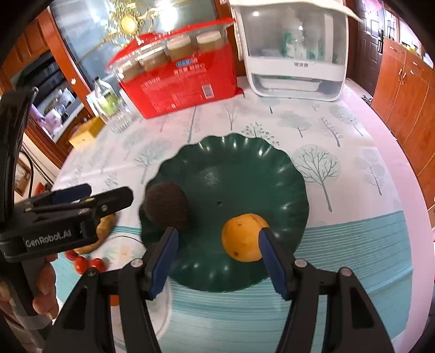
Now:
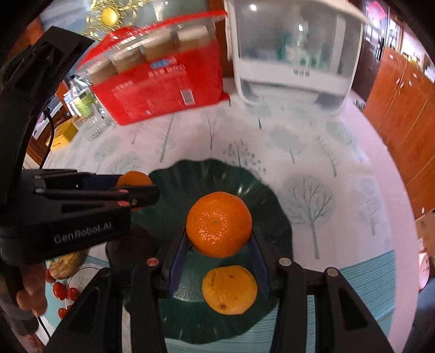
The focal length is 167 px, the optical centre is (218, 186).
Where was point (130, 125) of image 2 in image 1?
[156, 117]
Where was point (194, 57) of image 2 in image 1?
[212, 57]
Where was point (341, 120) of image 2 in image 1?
[342, 105]
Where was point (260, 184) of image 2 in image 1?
[276, 149]
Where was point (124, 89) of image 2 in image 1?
[152, 85]
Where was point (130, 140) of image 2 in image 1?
[158, 129]
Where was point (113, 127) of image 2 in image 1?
[139, 121]
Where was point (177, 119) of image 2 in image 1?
[199, 110]
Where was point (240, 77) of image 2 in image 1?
[251, 73]
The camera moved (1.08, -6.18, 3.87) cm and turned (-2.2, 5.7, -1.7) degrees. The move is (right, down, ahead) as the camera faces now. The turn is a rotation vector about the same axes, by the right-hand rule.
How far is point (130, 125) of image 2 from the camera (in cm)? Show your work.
In image 1: (156, 117)
Lens distortion: too large to triangulate
Depth by eye ≈ 35.8 cm
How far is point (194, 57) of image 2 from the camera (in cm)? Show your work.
In image 1: (212, 57)
Lens distortion: too large to triangulate
Depth by eye ≈ 22.9 cm
